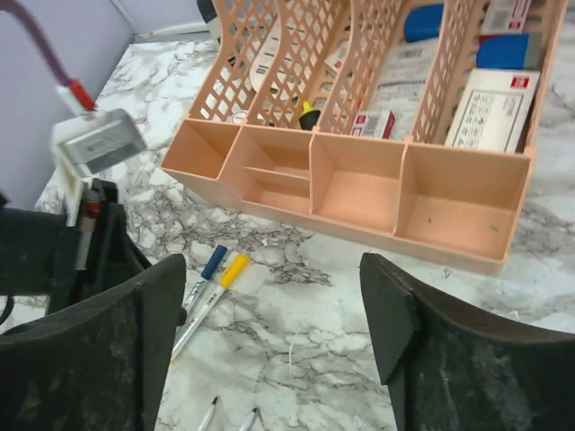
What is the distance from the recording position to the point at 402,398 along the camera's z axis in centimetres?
9.9

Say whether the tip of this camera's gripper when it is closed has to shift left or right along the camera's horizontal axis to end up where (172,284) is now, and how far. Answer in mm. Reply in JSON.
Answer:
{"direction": "left", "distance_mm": 36}

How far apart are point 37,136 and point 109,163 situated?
0.53m

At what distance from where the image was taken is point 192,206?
0.45 m

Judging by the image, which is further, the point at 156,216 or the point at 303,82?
the point at 156,216

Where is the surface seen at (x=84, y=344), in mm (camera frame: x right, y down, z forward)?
(-43, 27, 74)

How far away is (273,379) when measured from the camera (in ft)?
1.07

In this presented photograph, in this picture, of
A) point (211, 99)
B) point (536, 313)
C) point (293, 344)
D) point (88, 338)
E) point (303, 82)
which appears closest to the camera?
point (88, 338)

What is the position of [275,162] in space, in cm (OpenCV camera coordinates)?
(-1.6, -6.1, 40.0)

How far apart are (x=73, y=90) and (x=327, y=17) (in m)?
0.33

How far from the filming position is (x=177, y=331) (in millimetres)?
385

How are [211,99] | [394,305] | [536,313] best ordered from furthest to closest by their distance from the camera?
[211,99] > [536,313] > [394,305]

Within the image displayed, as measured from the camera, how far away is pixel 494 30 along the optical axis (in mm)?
358

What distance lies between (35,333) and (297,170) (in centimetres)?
33.4

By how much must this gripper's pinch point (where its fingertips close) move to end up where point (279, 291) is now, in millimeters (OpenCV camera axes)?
(-3, 57, 210)

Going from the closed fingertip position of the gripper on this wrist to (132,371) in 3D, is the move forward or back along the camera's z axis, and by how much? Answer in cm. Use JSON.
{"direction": "back", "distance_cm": 5.3}

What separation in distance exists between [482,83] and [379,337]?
290 mm

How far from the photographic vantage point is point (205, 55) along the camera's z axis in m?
0.57

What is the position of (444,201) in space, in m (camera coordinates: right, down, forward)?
(0.143, -0.014, 0.326)

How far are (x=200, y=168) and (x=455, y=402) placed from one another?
38.7cm

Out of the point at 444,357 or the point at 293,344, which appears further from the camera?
the point at 293,344

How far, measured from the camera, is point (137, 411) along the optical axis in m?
0.10

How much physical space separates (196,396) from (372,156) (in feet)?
0.94

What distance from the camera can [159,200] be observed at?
1.573ft

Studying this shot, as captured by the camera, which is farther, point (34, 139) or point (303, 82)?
point (34, 139)

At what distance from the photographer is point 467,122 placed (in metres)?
0.31

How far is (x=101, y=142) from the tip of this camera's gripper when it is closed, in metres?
0.13
